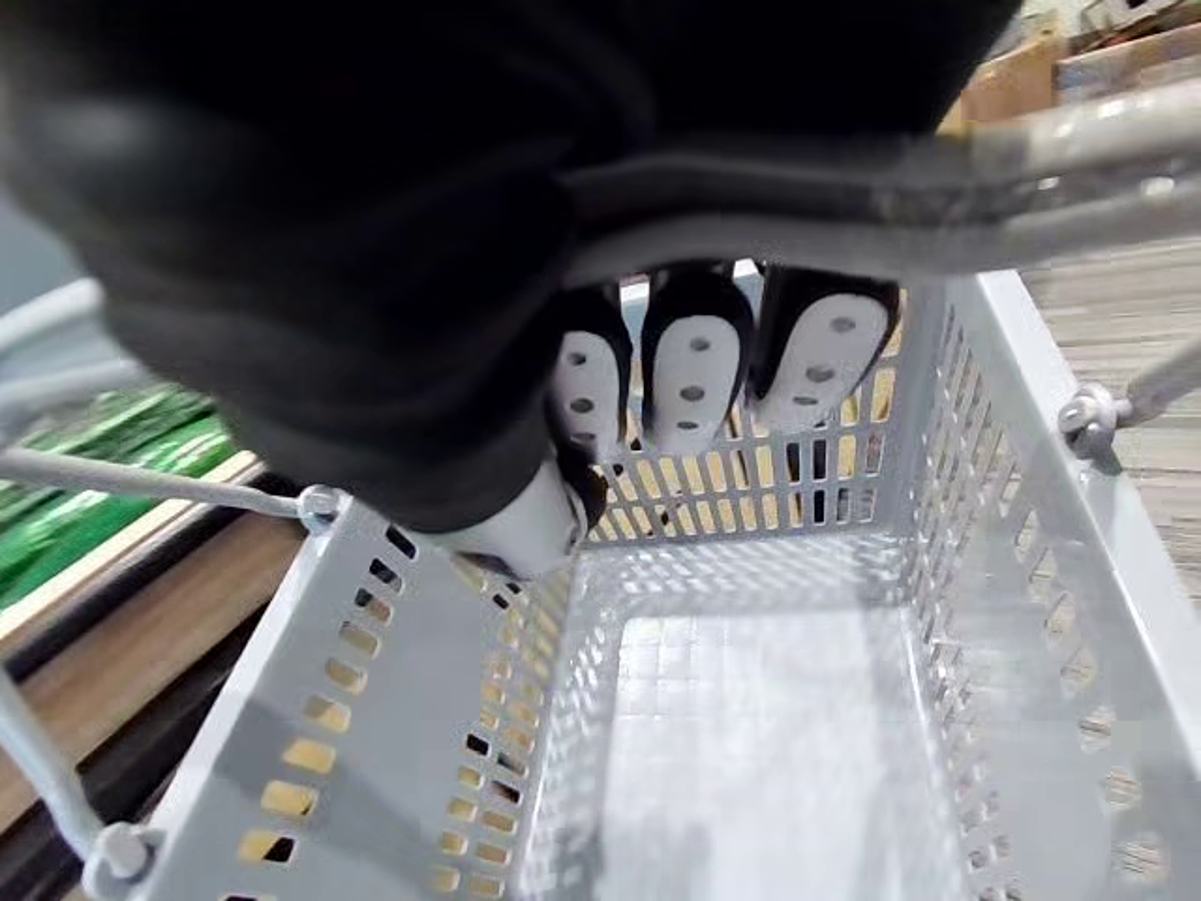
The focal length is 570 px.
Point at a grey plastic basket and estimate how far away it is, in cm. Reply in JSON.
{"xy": [877, 656], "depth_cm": 31.4}
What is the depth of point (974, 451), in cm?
19.2
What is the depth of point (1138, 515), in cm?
11.1
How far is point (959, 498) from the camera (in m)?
0.216
